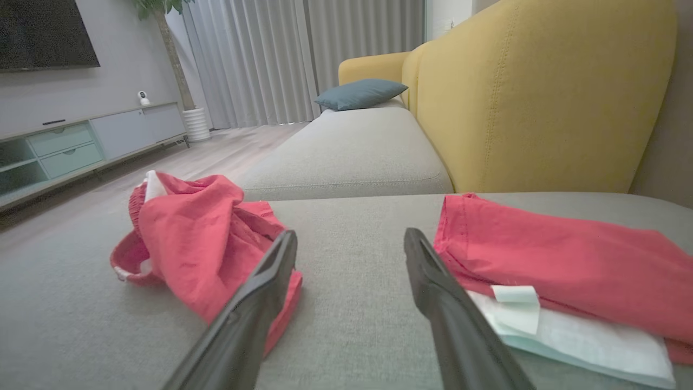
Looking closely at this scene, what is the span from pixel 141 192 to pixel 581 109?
2.105 feet

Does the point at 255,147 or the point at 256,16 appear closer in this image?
the point at 255,147

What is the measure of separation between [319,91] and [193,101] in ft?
5.334

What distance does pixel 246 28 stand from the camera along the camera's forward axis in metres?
3.355

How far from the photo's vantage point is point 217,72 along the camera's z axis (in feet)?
11.981

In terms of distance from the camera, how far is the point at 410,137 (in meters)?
0.843

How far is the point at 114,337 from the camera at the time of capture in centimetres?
22.6

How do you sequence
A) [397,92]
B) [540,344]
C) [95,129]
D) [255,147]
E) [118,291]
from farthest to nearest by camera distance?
1. [255,147]
2. [95,129]
3. [397,92]
4. [118,291]
5. [540,344]

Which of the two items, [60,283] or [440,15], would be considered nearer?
[60,283]

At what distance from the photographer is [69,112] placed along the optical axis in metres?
2.027

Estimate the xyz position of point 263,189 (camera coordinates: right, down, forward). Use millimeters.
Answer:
(-203, -65, 649)

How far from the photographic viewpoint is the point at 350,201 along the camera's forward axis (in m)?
0.428

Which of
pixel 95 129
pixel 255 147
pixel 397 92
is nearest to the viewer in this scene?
pixel 397 92

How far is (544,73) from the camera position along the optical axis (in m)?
0.417

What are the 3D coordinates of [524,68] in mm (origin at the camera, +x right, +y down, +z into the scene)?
(287, -240, 422)

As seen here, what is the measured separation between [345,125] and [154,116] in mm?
2405

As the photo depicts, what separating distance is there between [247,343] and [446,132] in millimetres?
764

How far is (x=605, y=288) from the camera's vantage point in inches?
6.83

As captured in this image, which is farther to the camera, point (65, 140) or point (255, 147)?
point (255, 147)

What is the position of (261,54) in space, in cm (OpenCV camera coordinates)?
(-113.4, -213.2, 347.6)

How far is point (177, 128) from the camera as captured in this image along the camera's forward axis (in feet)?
9.194

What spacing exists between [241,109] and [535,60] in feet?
13.476

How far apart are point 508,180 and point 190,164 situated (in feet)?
8.075
